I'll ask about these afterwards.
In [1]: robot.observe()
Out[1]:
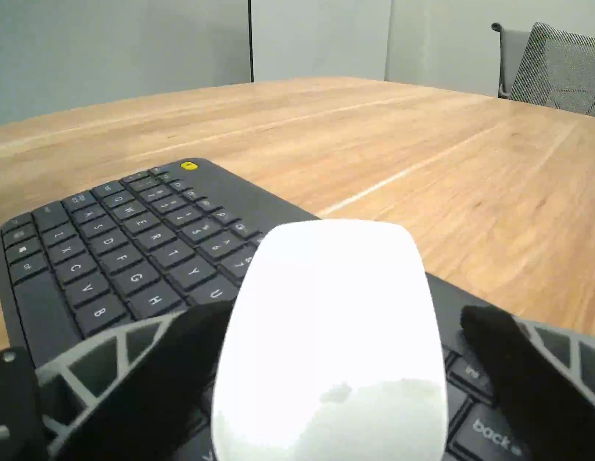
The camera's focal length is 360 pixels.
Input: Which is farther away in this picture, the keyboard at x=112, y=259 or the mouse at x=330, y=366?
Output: The keyboard
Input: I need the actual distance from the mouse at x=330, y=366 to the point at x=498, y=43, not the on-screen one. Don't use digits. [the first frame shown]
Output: One hundred eleven inches
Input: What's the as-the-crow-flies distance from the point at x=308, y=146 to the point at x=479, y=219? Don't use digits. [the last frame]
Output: Eight inches
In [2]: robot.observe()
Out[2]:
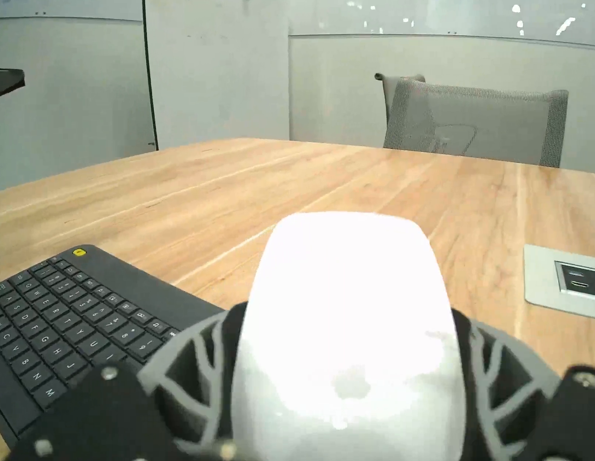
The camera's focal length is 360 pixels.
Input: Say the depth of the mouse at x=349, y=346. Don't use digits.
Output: Four inches
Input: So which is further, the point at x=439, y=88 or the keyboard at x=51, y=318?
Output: The point at x=439, y=88
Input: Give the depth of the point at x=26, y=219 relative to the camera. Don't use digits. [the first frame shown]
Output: Eight inches
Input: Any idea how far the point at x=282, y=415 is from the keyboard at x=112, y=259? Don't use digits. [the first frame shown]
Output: Five inches
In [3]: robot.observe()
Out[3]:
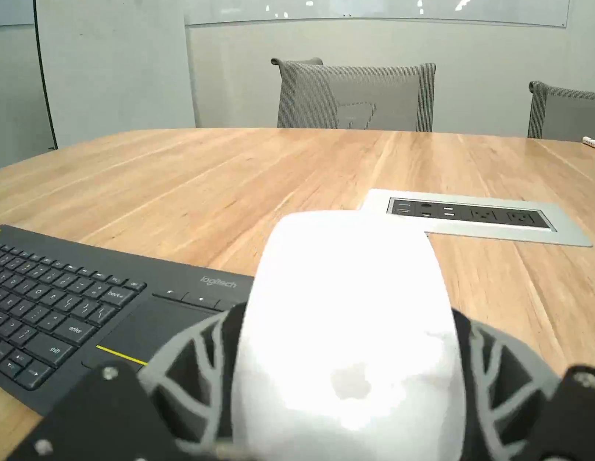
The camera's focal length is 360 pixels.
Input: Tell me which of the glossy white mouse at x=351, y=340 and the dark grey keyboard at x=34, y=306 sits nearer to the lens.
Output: The glossy white mouse
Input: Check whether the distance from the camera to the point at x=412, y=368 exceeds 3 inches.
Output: Yes
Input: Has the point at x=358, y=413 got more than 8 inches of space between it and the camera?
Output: No
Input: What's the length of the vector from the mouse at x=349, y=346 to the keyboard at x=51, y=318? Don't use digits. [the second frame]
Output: Nine inches
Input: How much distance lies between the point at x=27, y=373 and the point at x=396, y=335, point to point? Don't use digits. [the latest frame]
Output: Eight inches
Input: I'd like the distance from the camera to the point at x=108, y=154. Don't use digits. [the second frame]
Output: Eighty-one inches
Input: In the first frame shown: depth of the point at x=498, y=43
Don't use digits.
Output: Eighty-five inches
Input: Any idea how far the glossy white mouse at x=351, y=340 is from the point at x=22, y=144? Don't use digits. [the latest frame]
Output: Ninety-seven inches
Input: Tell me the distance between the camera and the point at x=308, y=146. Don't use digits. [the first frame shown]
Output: Fourteen inches
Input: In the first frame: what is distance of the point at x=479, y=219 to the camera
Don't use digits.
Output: Nine inches
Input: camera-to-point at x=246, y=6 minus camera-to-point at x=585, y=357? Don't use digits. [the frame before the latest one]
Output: Eighty-two inches
